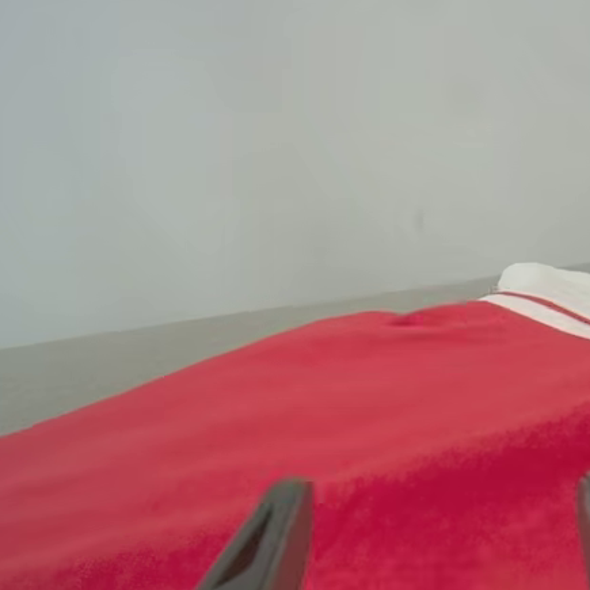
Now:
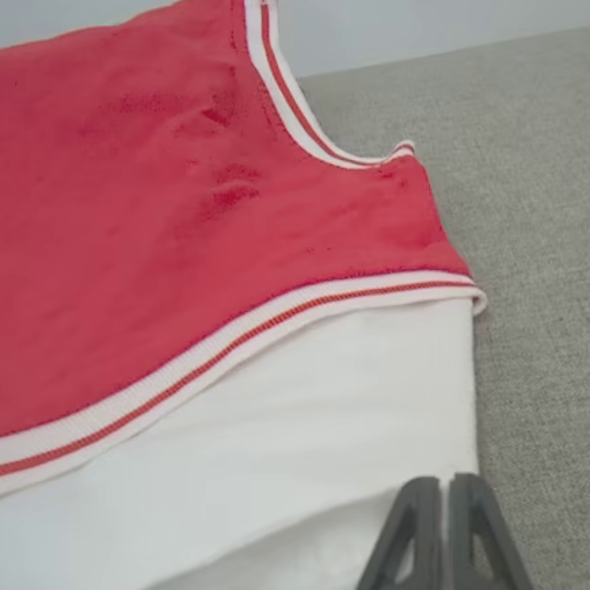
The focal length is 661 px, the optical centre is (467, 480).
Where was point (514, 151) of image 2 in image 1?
out of view
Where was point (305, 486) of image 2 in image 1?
out of view
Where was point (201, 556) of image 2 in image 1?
out of view
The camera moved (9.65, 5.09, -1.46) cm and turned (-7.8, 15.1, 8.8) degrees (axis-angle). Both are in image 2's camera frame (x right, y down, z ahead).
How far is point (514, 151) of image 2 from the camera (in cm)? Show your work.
Same point in image 1: out of view, so can't triangulate
Depth by eye ≈ 25.7 cm
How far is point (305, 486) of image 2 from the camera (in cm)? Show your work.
Same point in image 1: out of view, so can't triangulate
Depth by eye ≈ 14.4 cm
